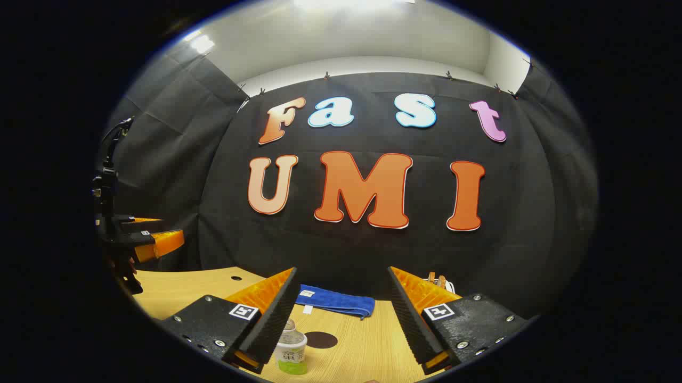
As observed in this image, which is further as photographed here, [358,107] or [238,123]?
[238,123]

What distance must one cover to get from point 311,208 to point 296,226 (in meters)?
0.10

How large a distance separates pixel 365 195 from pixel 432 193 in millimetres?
243

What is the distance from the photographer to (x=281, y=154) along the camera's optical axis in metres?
0.74

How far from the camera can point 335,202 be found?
61.4cm

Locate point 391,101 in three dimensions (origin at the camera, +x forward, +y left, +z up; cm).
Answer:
(67.9, -23.6, 52.0)

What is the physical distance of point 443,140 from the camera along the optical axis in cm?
56.8

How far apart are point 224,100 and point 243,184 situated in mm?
848

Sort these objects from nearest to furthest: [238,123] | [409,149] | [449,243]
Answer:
[449,243] < [409,149] < [238,123]

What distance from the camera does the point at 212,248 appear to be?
0.68 meters

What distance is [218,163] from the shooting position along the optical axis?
2.657 feet

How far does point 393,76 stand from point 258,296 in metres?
1.14

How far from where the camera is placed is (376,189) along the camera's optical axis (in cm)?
58.7

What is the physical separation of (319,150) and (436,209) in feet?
1.74

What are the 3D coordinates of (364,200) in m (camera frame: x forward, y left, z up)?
(0.588, -0.076, -0.018)

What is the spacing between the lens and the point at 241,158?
801 millimetres

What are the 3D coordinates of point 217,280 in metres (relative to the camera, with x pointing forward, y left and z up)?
(0.497, 0.540, -0.415)

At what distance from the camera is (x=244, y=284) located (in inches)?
21.67

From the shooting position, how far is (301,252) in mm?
630

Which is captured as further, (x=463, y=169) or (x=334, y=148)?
(x=334, y=148)

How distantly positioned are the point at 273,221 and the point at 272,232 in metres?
0.06

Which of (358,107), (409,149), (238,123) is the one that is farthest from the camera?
(238,123)
